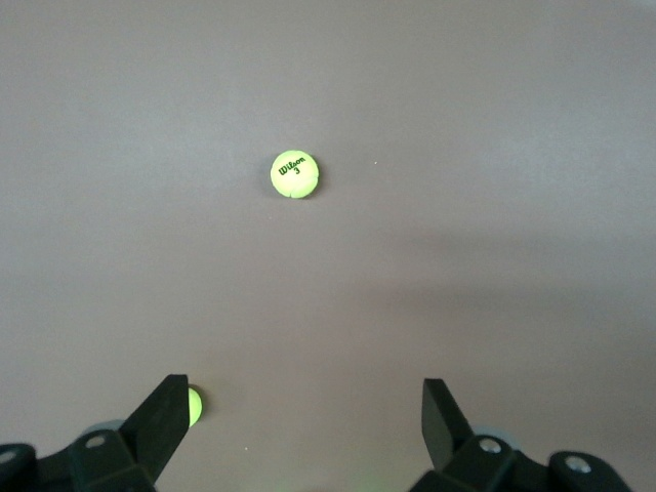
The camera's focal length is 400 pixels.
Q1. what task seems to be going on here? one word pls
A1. Grasping

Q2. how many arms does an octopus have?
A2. An octopus has eight arms.

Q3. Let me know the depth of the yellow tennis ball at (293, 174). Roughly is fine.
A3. 554mm

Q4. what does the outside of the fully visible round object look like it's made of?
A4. Fuzzy felt

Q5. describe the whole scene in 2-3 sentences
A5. Two black gripper fingers reach in from the bottom corners over a plain grey surface. A yellow-green Wilson ball sits in the open near the top, and another bright yellow-green round object is partly hidden behind the left finger.

